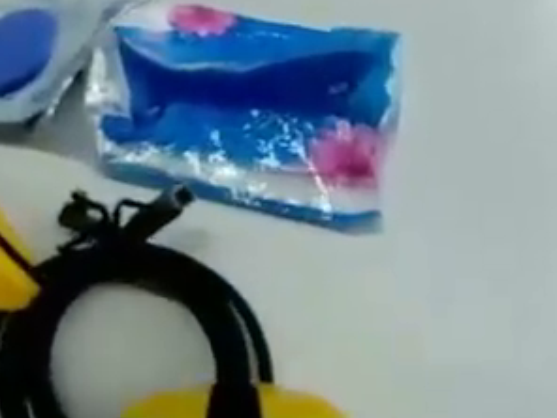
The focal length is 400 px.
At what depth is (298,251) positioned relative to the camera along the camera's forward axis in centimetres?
15.0

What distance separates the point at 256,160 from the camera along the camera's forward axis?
6.32 inches

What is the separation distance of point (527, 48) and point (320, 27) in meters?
0.14

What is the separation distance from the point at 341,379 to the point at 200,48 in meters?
0.16

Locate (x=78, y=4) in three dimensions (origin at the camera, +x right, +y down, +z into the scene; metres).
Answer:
(-0.127, -0.135, 0.209)

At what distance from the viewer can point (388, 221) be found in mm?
154

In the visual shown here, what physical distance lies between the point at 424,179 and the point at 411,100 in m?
0.04

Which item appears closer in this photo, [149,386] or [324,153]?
[149,386]

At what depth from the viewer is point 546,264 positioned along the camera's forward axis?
142mm

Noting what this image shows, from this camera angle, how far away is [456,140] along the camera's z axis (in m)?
0.17

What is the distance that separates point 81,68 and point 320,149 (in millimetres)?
119

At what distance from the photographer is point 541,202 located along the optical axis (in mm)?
156

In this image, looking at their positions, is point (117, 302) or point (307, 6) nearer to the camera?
point (117, 302)

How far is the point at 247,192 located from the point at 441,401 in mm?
110

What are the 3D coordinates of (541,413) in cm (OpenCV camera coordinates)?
(10.7, 7.9, 11.5)

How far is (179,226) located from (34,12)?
0.20 meters

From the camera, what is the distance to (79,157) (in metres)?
0.17

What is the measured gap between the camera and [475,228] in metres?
0.15

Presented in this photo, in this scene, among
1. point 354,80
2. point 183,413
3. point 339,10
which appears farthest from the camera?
point 339,10

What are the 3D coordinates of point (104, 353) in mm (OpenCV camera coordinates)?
(-65, 55, 132)

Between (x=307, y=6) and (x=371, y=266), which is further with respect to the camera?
(x=307, y=6)

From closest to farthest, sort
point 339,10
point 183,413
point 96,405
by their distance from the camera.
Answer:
point 183,413, point 96,405, point 339,10

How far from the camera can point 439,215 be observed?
0.15 m
